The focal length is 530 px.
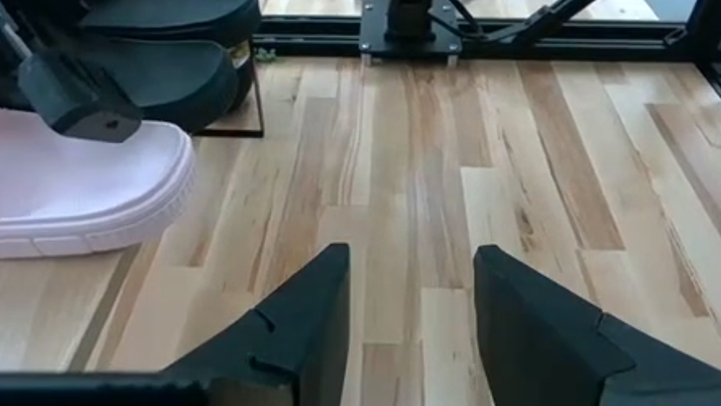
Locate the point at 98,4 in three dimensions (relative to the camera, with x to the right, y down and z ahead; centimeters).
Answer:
(-19.4, -14.7, 38.5)

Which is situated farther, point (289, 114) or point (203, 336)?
point (289, 114)

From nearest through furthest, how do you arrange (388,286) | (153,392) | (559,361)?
(153,392), (559,361), (388,286)

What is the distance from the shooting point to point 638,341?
66 mm

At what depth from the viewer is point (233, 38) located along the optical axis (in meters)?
0.370

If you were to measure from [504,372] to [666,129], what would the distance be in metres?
0.580

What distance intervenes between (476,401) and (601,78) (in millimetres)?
451

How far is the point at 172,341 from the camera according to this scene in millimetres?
396

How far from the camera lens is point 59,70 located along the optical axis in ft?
0.752

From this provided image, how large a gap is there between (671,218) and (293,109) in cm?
40.0

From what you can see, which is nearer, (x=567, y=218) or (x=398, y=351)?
(x=398, y=351)

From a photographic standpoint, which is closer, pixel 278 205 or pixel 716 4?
pixel 278 205

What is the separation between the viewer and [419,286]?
42.7 centimetres

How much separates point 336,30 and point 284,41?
0.074m

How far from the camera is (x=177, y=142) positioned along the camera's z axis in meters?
0.279

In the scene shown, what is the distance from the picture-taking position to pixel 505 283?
0.086 meters

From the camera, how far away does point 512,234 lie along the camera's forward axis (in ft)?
1.516

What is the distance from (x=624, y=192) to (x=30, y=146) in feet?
1.577

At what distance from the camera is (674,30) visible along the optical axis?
2.154 ft

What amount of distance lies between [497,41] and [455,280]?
0.362 meters

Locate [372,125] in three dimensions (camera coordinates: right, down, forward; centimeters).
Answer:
(1.4, -8.4, 57.3)

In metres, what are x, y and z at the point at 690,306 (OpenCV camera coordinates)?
(0.260, 0.081, 0.409)

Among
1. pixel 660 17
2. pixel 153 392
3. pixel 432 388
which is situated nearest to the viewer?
pixel 153 392
